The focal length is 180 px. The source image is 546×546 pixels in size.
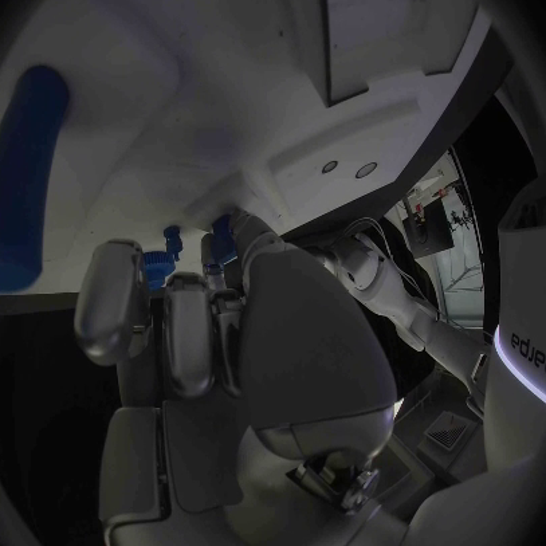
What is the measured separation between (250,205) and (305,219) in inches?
4.65

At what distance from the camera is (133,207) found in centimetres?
8.4

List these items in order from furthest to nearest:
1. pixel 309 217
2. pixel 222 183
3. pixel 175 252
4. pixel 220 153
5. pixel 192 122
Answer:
pixel 309 217, pixel 175 252, pixel 222 183, pixel 220 153, pixel 192 122

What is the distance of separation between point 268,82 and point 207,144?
0.122ft

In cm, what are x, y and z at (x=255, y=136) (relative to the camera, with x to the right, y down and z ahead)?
(-0.8, -5.7, 8.3)

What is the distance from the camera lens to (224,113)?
0.06m

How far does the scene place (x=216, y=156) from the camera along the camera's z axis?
3.34 inches

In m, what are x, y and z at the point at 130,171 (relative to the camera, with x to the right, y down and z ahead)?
(-0.066, -0.039, 0.062)

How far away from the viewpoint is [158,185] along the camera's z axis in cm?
8.2

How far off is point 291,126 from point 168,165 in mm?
68

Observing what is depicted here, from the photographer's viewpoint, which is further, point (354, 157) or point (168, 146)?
point (354, 157)

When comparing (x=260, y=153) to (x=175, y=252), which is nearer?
(x=260, y=153)

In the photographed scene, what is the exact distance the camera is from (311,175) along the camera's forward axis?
0.417 feet

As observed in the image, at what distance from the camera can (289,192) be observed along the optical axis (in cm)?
14.0

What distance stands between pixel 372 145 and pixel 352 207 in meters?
0.18

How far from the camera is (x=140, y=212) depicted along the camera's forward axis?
92 millimetres

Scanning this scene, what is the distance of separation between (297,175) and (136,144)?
100mm

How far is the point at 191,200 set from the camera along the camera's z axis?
0.11 metres

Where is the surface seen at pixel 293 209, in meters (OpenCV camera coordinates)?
(0.021, -0.052, 0.180)

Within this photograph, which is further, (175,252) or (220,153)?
(175,252)

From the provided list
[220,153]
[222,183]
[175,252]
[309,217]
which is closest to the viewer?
[220,153]

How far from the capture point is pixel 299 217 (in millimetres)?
219

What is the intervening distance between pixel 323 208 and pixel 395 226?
1422 mm
